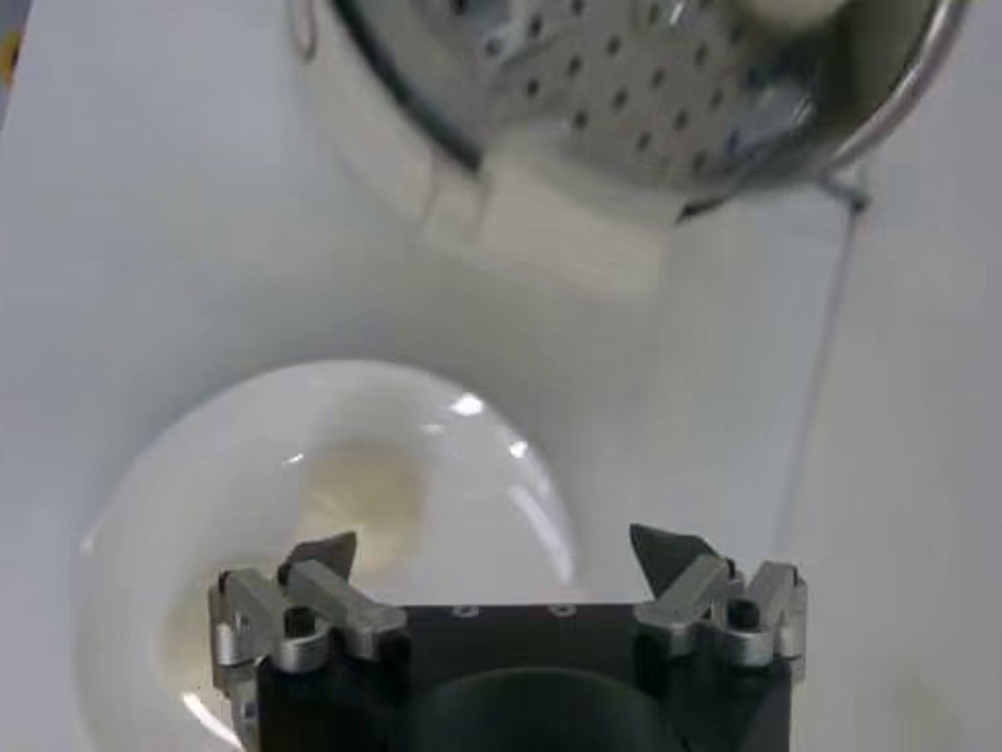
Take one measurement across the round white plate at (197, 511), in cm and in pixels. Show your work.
Actual size: about 28.9 cm
Opposite edges: (76, 636), (521, 440)
Size in the image = sqrt((521 - 76)^2 + (636 - 440)^2) = 486 px
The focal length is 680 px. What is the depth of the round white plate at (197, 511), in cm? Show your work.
Distance from the camera = focal length * actual size / size in the image = 680 * 28.9 / 486 = 40.4 cm
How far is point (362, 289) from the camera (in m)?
0.435
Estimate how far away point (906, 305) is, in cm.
51.2
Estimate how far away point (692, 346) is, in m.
0.518
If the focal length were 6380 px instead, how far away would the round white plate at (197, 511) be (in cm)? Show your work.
Distance from the camera = focal length * actual size / size in the image = 6380 * 28.9 / 486 = 379.4 cm
